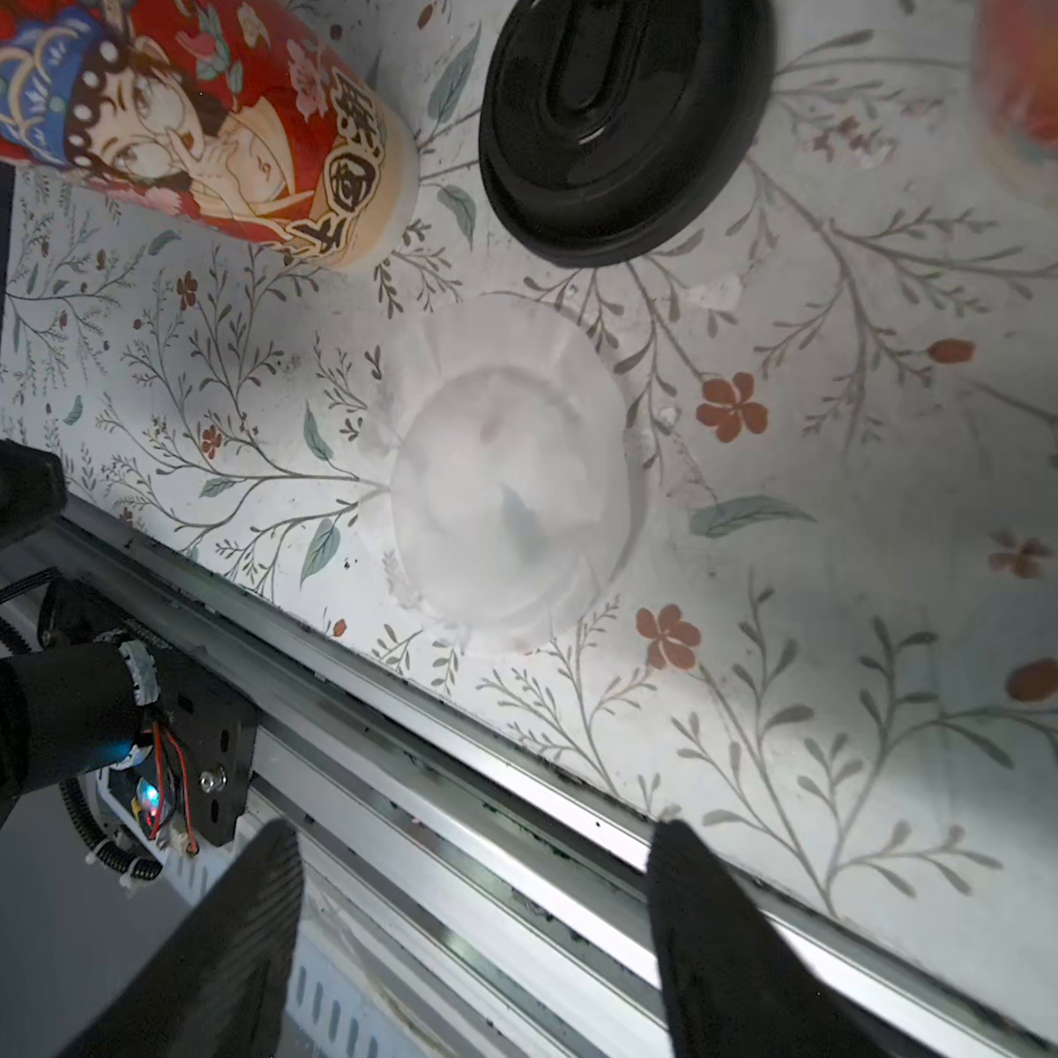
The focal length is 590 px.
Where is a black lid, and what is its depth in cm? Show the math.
Location: (628, 90)
Endpoints: (480, 133), (753, 133)
Span in pixels = 753 - 480 = 273 px
Actual span ≈ 8.0 cm
Distance = focal length * actual span / span in pixels = 590 * 8.0 / 273 = 17.3 cm
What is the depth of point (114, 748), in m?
0.303
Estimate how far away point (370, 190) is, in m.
0.208
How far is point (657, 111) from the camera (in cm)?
15.9
